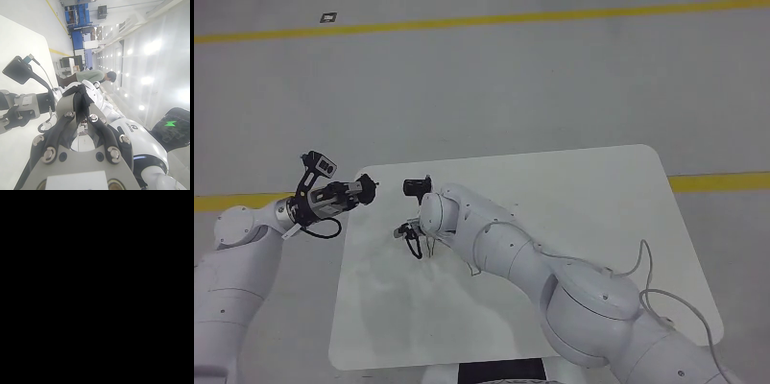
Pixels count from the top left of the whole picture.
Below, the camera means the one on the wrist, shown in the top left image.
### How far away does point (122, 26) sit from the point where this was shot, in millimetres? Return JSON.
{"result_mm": 5247}

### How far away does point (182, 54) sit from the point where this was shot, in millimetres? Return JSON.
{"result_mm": 3656}

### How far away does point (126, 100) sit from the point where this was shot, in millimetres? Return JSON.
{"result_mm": 6271}

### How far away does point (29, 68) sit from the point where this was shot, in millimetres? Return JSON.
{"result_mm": 156}

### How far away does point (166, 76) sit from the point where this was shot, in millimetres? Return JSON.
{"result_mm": 4178}

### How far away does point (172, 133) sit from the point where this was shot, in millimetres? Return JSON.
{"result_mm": 518}

